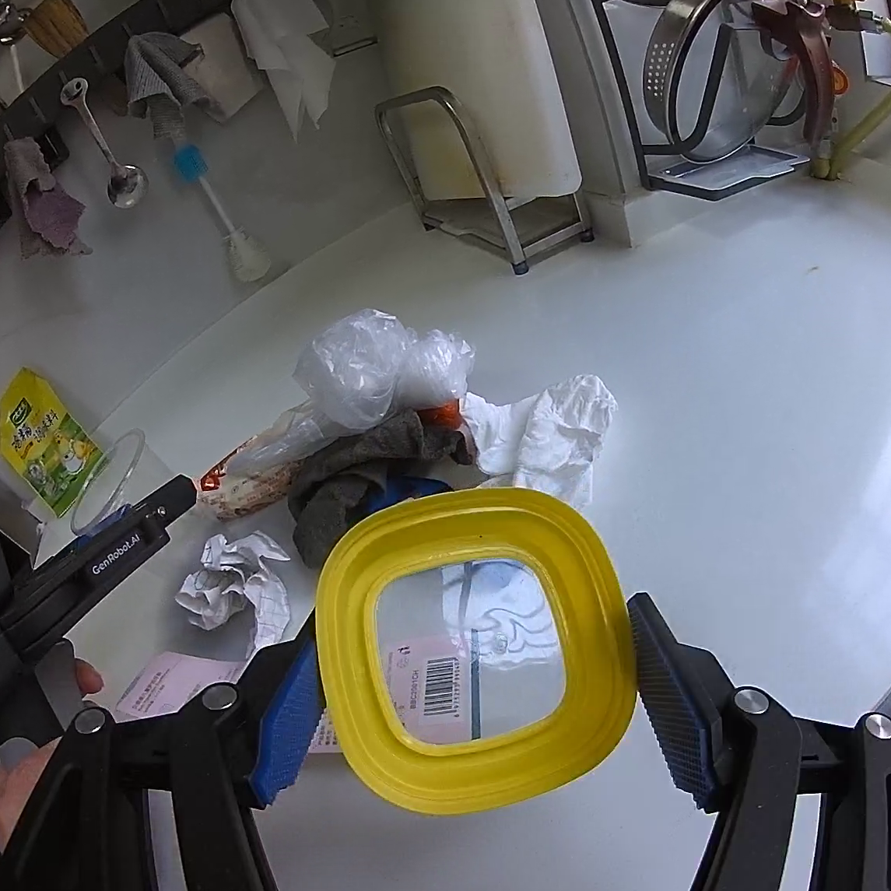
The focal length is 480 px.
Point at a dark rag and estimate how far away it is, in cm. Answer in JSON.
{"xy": [337, 478], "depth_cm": 23.1}
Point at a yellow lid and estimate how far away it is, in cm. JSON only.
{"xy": [480, 524], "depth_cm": 11.7}
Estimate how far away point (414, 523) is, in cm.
11.2
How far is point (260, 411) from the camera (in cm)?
36.7
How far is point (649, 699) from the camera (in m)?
0.094
